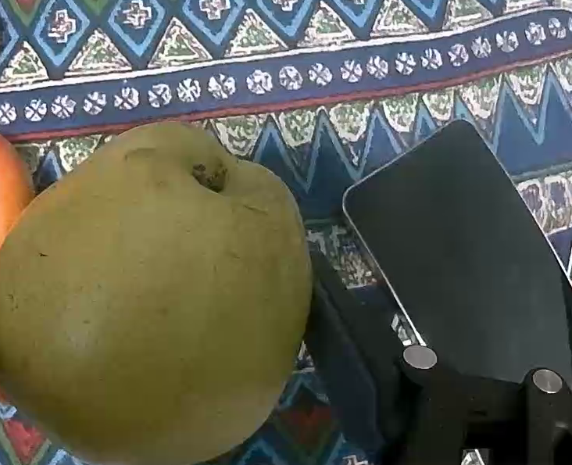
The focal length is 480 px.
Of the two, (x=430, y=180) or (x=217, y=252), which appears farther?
(x=430, y=180)

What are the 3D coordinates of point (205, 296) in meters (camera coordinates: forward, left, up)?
(0.081, 0.013, -0.011)

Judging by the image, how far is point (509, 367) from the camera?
180 millimetres

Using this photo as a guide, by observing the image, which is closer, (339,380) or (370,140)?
(339,380)

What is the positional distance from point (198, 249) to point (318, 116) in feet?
0.450

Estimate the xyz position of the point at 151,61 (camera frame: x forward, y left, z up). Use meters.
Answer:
(0.198, 0.058, 0.076)

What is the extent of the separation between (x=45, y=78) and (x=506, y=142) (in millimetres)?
216

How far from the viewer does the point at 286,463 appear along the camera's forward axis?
6.70 inches

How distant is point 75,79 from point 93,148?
1.37 inches

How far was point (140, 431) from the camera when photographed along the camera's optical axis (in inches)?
3.17

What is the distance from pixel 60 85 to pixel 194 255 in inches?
6.07

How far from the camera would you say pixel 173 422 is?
0.082 m

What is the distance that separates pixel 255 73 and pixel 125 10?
0.223 ft

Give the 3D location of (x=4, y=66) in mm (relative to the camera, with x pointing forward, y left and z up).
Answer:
(186, 129, 76)

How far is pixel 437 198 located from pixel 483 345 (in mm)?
63

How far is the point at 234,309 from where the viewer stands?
84mm

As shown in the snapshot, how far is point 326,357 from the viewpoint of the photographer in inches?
3.72

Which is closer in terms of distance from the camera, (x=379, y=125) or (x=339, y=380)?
(x=339, y=380)

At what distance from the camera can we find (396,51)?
0.693 ft

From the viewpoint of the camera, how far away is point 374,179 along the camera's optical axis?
0.193 metres

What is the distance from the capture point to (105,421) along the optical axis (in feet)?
0.256
